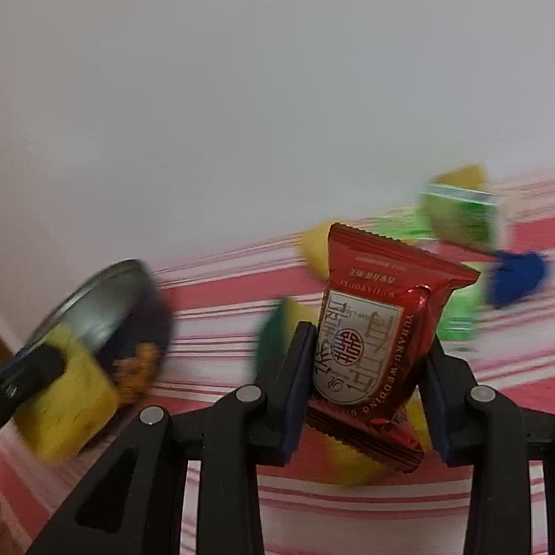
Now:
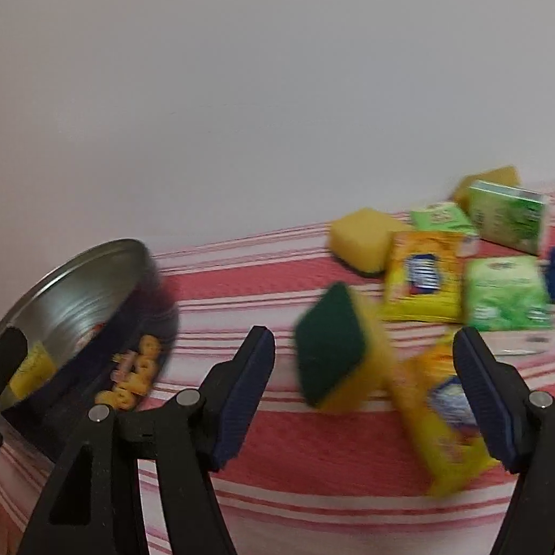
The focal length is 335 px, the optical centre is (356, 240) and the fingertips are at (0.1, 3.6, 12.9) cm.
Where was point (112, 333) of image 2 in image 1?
[117, 343]
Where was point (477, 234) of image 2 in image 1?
[434, 238]
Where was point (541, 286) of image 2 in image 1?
[478, 293]
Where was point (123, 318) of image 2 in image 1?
[126, 330]
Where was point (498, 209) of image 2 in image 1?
[449, 212]
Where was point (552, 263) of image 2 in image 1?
[502, 266]
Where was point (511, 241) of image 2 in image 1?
[466, 243]
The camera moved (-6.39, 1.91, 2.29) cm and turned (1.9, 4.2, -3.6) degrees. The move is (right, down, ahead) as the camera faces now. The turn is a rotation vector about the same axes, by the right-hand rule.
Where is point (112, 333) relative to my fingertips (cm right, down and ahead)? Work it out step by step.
Same point in image 1: (117, 343)
Lens distortion: too large to triangulate
Depth by eye ≈ 18.6 cm
Right of the camera ≈ -17.5 cm
Down from the camera ≈ 6.6 cm
From the fingertips = (right, down, depth) − fingertips = (-17.5, 6.6, 18.6) − (0.1, 3.6, 12.9) = (-17.6, 3.0, 5.7) cm
Between the fingers? no
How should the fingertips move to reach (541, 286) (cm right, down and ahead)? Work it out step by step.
Same point in image 1: (478, 293)
Lens distortion: too large to triangulate
Depth by eye ≈ 21.0 cm
Right of the camera ≈ 13.1 cm
Down from the camera ≈ 3.2 cm
From the fingertips = (right, down, depth) − fingertips = (13.1, 3.2, 21.0) − (0.1, 3.6, 12.9) = (13.0, -0.4, 8.1) cm
Between the fingers? no
